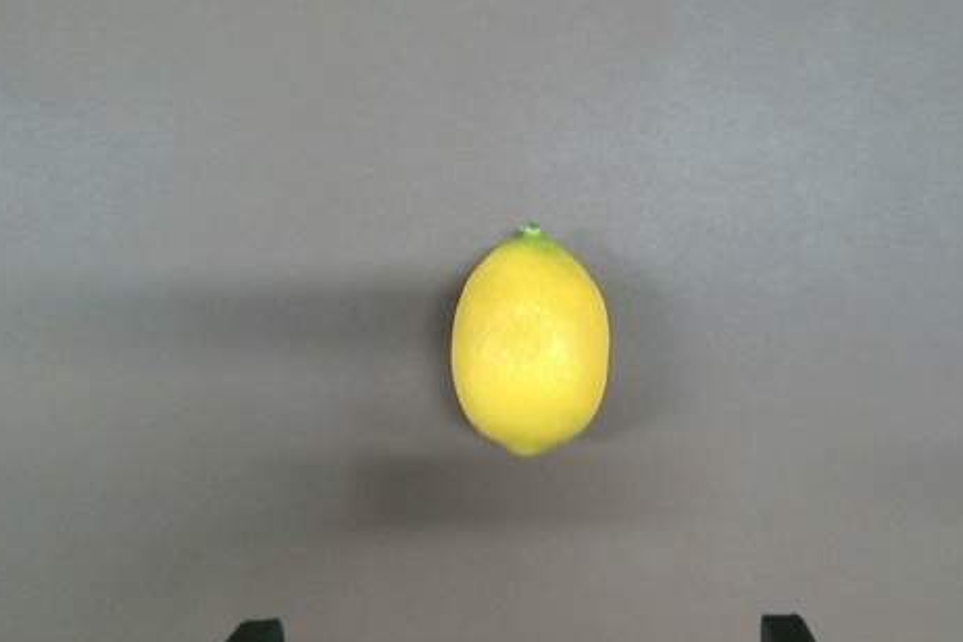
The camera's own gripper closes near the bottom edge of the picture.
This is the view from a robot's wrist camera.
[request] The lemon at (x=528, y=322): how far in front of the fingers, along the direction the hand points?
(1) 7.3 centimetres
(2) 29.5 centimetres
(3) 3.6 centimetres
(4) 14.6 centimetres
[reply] 4
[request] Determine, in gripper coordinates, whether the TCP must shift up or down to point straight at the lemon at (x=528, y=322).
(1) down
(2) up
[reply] 2
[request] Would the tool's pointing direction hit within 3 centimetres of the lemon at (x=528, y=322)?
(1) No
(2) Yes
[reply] 1
